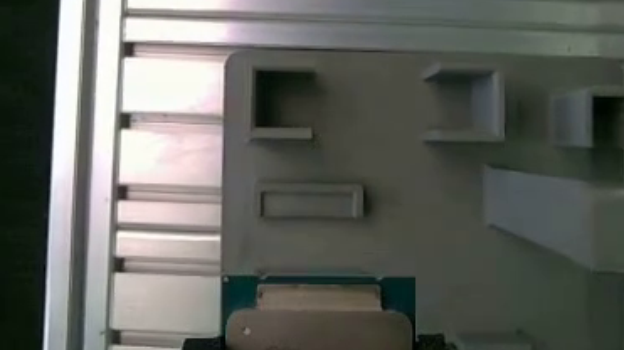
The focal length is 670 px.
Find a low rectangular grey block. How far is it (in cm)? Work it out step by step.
Location: (608, 226)
Edges: (569, 258), (579, 181)
Size in the image = sqrt((579 - 569)^2 + (258 - 181)^2) = 78 px
Physical size: about 2.7 cm
Depth = focal length * physical size / size in the image = 670 * 2.7 / 78 = 23.2 cm
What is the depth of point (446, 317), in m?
0.357
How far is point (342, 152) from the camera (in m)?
0.362
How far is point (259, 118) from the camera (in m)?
0.348
